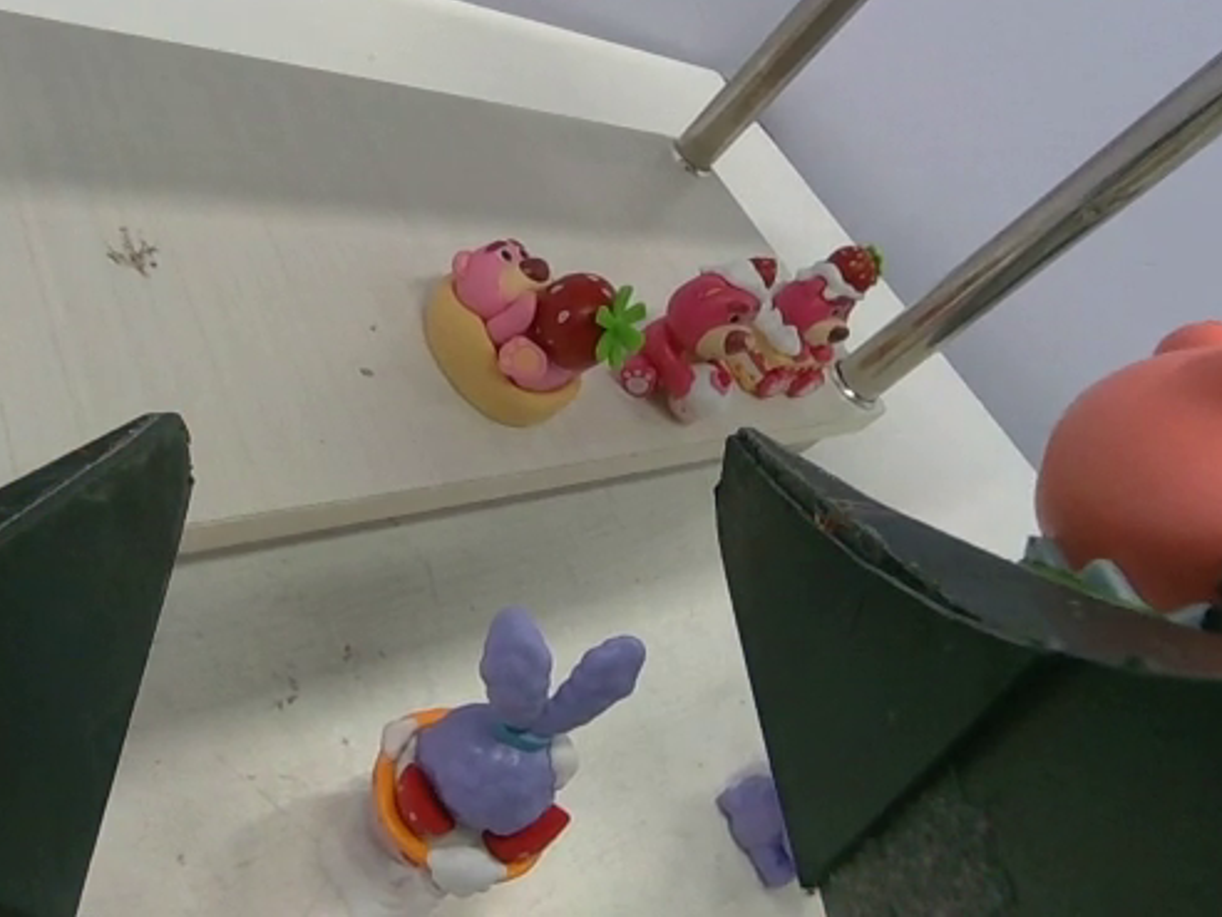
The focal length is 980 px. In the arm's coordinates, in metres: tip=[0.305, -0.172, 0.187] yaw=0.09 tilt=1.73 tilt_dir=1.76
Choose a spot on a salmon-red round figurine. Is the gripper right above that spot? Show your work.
Salmon-red round figurine: pixel (1163, 458)
Spot straight below the gripper: (193, 739)
Offset right in the picture ≈ 0.043 m
Offset up in the picture ≈ -0.037 m (as if seen from straight overhead; perspective puts the point's pixel above the landing spot)
Picture right, in the arm's axes = (cos(yaw), sin(yaw)) = (cos(0.09), sin(0.09)) = (0.996, 0.090)
Picture up, in the arm's axes = (-sin(yaw), cos(yaw)) = (-0.090, 0.996)
Move = offset right × picture right + offset up × picture up = 0.043 × (0.996, 0.090) + (-0.037) × (-0.090, 0.996) = (0.046, -0.033) m
New position = tip + move = (0.305, -0.172) + (0.046, -0.033) = (0.351, -0.205) m
Distance to move = √(0.046² + (-0.033)²) = 0.057 m
Lined up (within 0.02 m)? 0.057 ≥ 0.02, so no
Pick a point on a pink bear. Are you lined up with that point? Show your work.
Pink bear: pixel (500, 282)
Spot straight below the gripper: (193, 739)
Offset right in the picture ≈ 0.053 m
Offset up in the picture ≈ 0.156 m
Picture right, in the arm's axes = (cos(yaw), sin(yaw)) = (cos(0.09), sin(0.09)) = (0.996, 0.090)
Picture up, in the arm's axes = (-sin(yaw), cos(yaw)) = (-0.090, 0.996)
Move = offset right × picture right + offset up × picture up = 0.053 × (0.996, 0.090) + 0.156 × (-0.090, 0.996) = (0.039, 0.160) m
New position = tip + move = (0.305, -0.172) + (0.039, 0.160) = (0.344, -0.012) m
Distance to move = √(0.039² + 0.160²) = 0.165 m
Lined up (within 0.02 m)? 0.165 ≥ 0.02, so no
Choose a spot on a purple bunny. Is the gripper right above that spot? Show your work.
Purple bunny: pixel (495, 761)
Spot straight below the gripper: (193, 739)
Offset right in the picture ≈ 0.073 m
Offset up in the picture ≈ 0.012 m (as if seen from straight overhead; perspective puts the point's pixel below the landing spot)
Picture right, in the arm's axes = (cos(yaw), sin(yaw)) = (cos(0.09), sin(0.09)) = (0.996, 0.090)
Picture up, in the arm's axes = (-sin(yaw), cos(yaw)) = (-0.090, 0.996)
Move = offset right × picture right + offset up × picture up = 0.073 × (0.996, 0.090) + 0.012 × (-0.090, 0.996) = (0.072, 0.019) m
New position = tip + move = (0.305, -0.172) + (0.072, 0.019) = (0.377, -0.153) m
Distance to move = √(0.072² + 0.019²) = 0.074 m
Lined up (within 0.02 m)? 0.074 ≥ 0.02, so no
